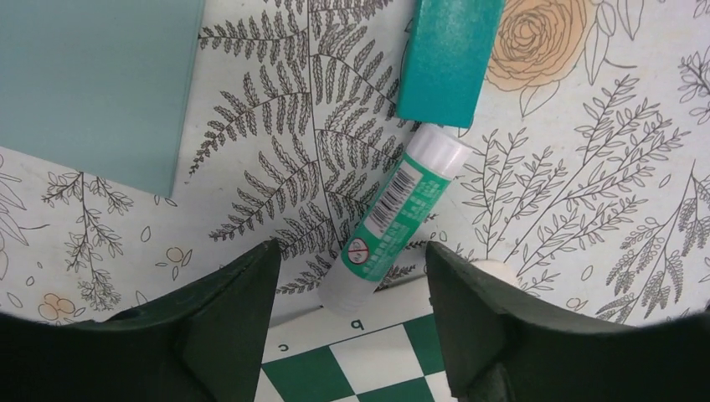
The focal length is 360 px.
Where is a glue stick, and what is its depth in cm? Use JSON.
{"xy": [437, 154], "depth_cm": 12.3}
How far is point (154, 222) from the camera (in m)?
0.146
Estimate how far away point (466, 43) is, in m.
0.107
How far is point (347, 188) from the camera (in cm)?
14.1
